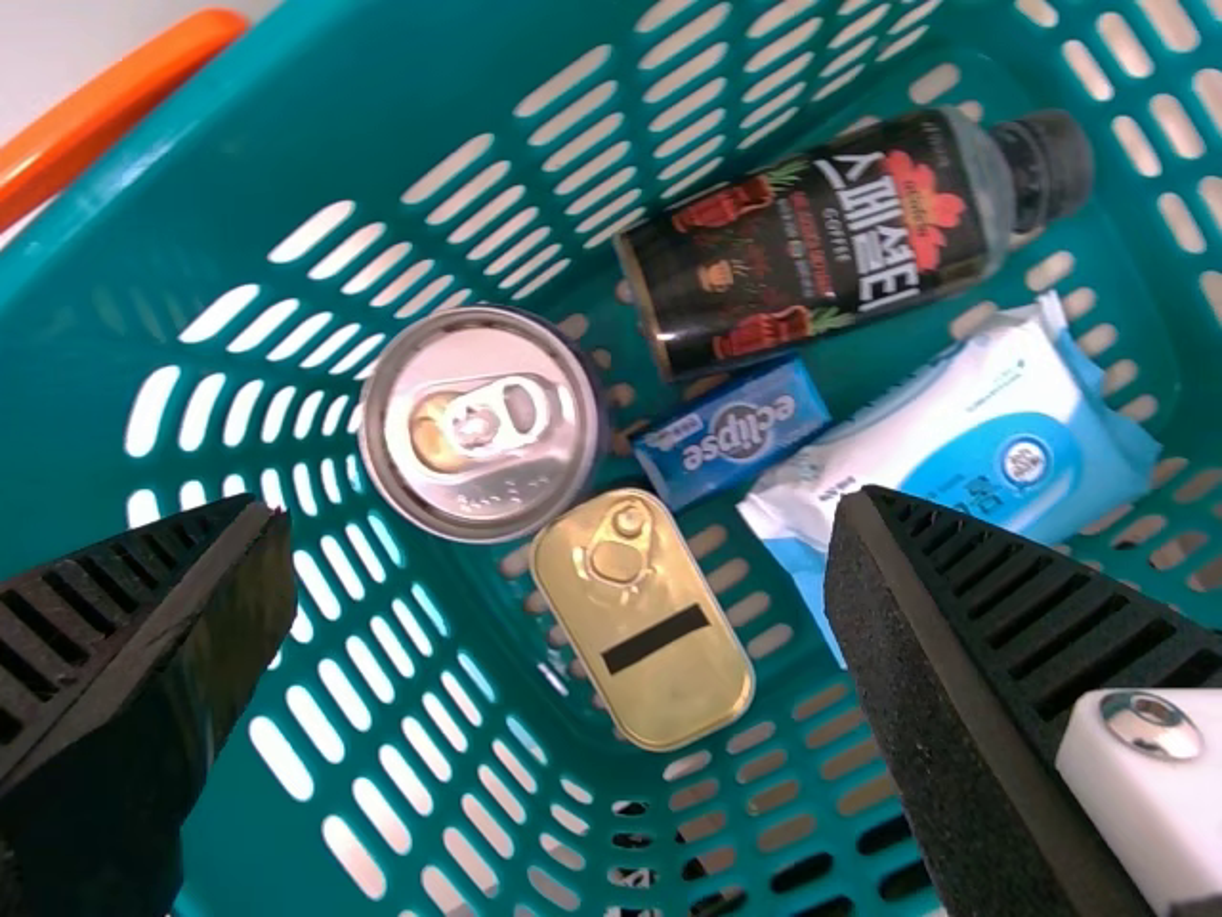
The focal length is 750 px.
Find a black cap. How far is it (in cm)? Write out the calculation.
Location: (1045, 169)
Edge pixels: (1035, 114), (1059, 216)
Size in pixels = √((1059 − 1035)² + (216 − 114)²) = 105 px
Physical size ≈ 3.6 cm
Depth = focal length × physical size ÷ size in pixels = 750 × 3.6 ÷ 105 = 25.7 cm
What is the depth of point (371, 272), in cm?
19.9
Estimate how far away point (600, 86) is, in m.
0.185
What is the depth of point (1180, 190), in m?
0.270
